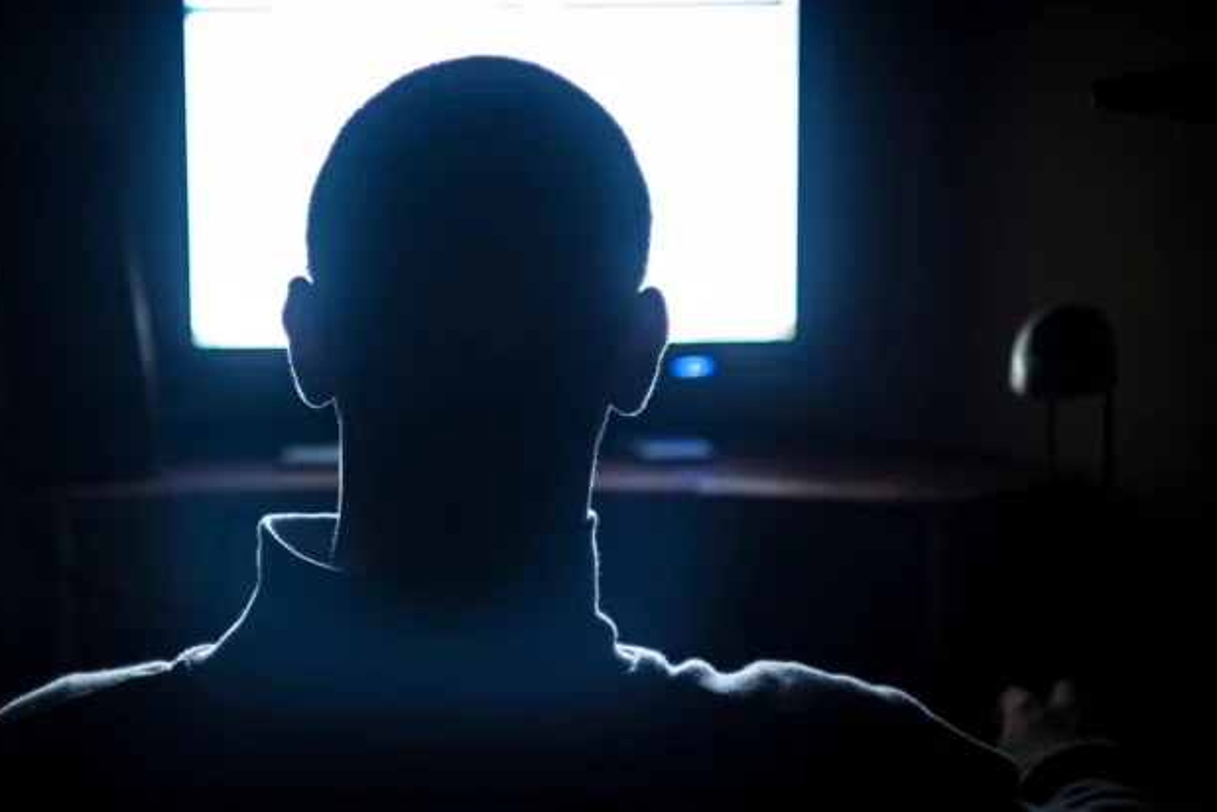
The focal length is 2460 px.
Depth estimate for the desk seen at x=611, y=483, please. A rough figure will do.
1.9 metres or so.
